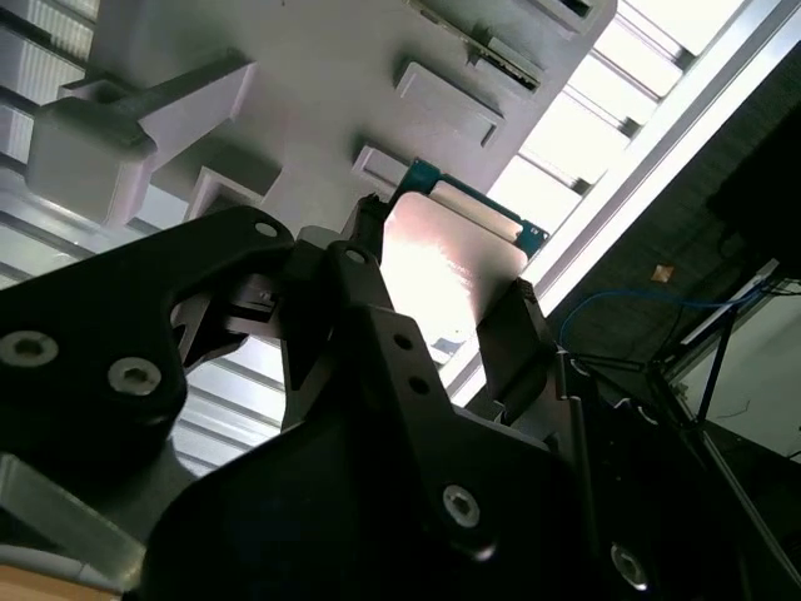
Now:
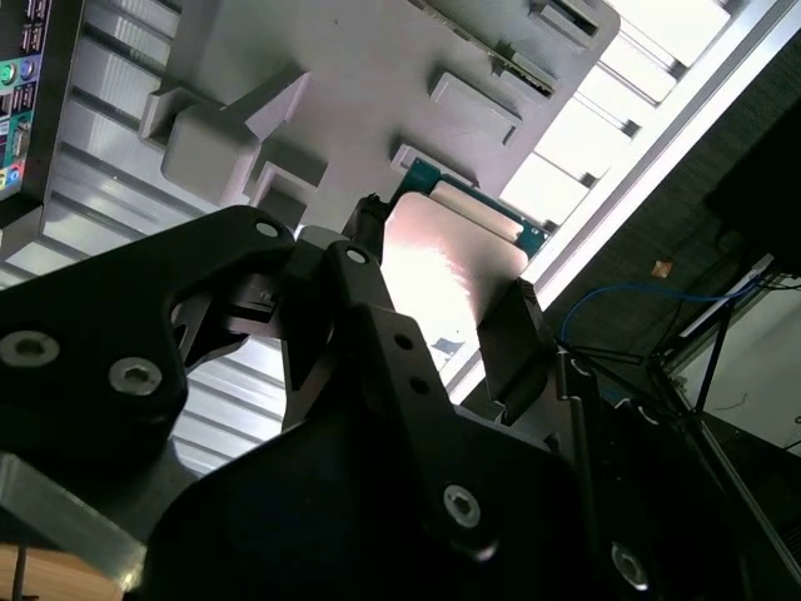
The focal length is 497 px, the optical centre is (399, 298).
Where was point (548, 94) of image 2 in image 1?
[533, 87]
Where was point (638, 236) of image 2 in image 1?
[638, 239]
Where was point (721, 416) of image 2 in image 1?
[723, 424]
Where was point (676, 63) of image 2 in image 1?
[682, 51]
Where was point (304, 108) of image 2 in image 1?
[252, 104]
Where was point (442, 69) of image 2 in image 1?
[408, 58]
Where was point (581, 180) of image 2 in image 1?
[572, 187]
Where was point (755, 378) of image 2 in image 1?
[758, 386]
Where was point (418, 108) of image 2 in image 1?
[383, 104]
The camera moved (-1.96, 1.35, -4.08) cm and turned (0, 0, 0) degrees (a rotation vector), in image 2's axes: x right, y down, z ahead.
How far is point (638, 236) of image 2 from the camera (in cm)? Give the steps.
Match in image 1: (638, 239)
Lens distortion: small
Without the rotation = (638, 239) rotated by (0, 0, 0) degrees = (638, 239)
Shift in y = 239 - 236 = 3 px, too small to triangulate
Estimated depth ≈ 123.9 cm
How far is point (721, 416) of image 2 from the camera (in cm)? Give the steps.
Match in image 1: (723, 424)
Lens distortion: small
Without the rotation = (723, 424) rotated by (0, 0, 0) degrees = (723, 424)
Shift in y = 424 - 416 = 8 px, too small to triangulate
Estimated depth ≈ 139.1 cm
